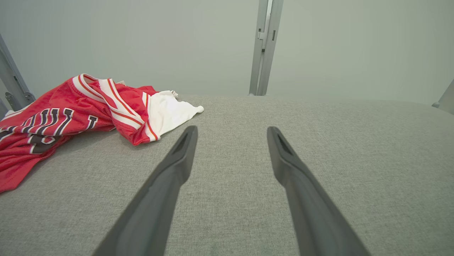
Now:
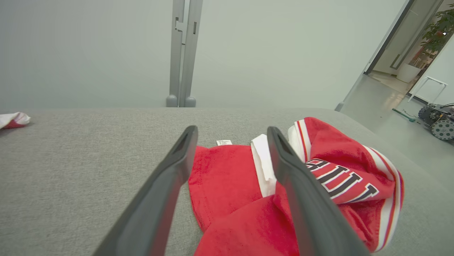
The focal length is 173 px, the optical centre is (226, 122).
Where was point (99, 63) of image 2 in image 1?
[201, 69]
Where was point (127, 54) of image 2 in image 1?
[220, 61]
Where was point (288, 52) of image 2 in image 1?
[366, 47]
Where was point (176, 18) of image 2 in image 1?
[259, 29]
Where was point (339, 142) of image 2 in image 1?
moved
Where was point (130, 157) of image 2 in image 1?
[241, 116]
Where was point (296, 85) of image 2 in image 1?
[376, 81]
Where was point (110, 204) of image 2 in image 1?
[236, 136]
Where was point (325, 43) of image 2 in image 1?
[410, 35]
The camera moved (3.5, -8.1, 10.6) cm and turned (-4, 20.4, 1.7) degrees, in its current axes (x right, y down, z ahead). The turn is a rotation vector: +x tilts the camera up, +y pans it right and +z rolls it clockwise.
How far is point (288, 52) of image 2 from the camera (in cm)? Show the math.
Match in image 1: (366, 47)
Lens distortion: too large to triangulate
Depth by eye ≈ 70.7 cm
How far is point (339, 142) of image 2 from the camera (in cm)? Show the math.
Match in image 1: it moved, so can't triangulate
Depth by eye ≈ 22.7 cm
